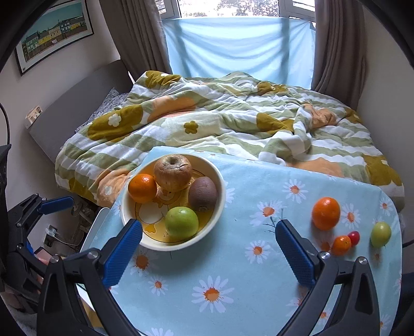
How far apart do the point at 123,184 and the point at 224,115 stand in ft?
1.792

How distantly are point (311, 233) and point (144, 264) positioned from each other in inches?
11.78

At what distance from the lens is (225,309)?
0.572 ft

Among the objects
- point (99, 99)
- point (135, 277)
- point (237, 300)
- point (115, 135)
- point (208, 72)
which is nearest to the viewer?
point (237, 300)

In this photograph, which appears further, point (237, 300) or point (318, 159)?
point (318, 159)

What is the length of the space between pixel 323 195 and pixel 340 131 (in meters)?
0.654

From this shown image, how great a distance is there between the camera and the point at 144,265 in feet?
0.757

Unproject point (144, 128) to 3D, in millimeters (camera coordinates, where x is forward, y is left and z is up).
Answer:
(700, 302, 228)

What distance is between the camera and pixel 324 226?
0.201 meters

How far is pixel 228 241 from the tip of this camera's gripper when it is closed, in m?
0.138

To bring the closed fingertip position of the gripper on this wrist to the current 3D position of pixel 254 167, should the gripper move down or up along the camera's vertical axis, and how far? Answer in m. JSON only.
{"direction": "up", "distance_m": 0.056}

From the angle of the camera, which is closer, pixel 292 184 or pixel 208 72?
pixel 292 184

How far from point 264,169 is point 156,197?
0.227 meters

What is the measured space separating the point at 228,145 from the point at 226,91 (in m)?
0.420

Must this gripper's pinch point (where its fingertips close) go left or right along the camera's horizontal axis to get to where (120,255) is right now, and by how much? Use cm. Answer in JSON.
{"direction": "left", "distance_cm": 5.2}

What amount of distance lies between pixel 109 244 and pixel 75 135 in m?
0.931

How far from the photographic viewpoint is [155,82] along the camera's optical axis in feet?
2.783

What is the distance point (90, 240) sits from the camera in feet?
0.775

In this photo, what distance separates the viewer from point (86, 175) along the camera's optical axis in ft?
2.077

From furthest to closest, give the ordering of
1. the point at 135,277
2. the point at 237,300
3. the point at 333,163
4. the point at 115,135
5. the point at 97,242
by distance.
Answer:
1. the point at 115,135
2. the point at 333,163
3. the point at 97,242
4. the point at 135,277
5. the point at 237,300

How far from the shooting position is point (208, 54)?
3.658ft

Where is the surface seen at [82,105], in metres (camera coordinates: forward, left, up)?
(0.826, 0.937, 0.533)

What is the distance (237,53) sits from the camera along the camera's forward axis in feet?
3.458

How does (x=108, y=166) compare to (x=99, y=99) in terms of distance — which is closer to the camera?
(x=108, y=166)

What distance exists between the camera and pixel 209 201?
253 mm

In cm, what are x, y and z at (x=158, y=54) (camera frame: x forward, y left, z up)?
(102.6, 42.6, 105.5)

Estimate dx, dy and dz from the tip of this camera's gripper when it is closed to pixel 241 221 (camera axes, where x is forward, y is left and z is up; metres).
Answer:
(0.131, -0.058, -0.041)
